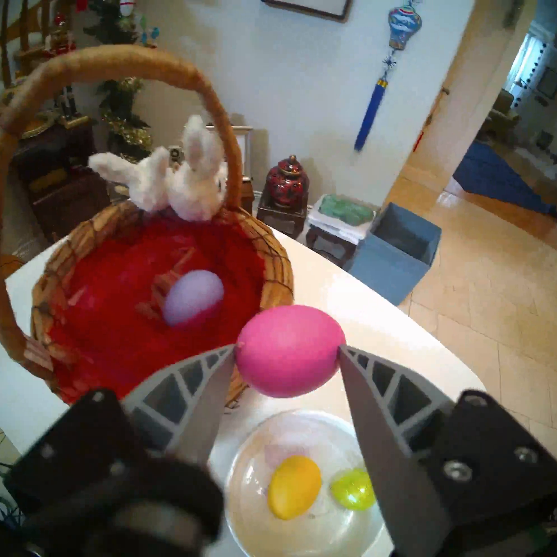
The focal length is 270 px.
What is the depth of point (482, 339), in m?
1.413
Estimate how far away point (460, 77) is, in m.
1.799
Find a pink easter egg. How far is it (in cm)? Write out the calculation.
Location: (287, 345)
Edge pixels: (239, 334), (337, 367)
Apparent span = sqrt((337 - 239)^2 + (367 - 334)^2) = 103 px
True span ≈ 4.6 cm
Distance = focal length * true span / apparent span = 270 * 4.6 / 103 = 12.1 cm
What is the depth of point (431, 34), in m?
0.873
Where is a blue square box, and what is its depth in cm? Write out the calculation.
Location: (394, 256)
Edge pixels: (368, 234), (426, 272)
Apparent span = sqrt((426 - 368)^2 + (272 - 234)^2) = 69 px
True span ≈ 32.3 cm
Distance = focal length * true span / apparent span = 270 * 32.3 / 69 = 126.4 cm
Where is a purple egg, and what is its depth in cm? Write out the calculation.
Location: (195, 294)
Edge pixels: (168, 324), (215, 274)
Apparent span = sqrt((215 - 168)^2 + (324 - 274)^2) = 69 px
True span ≈ 5.2 cm
Distance = focal length * true span / apparent span = 270 * 5.2 / 69 = 20.3 cm
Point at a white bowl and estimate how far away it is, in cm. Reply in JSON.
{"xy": [330, 529], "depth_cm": 21.0}
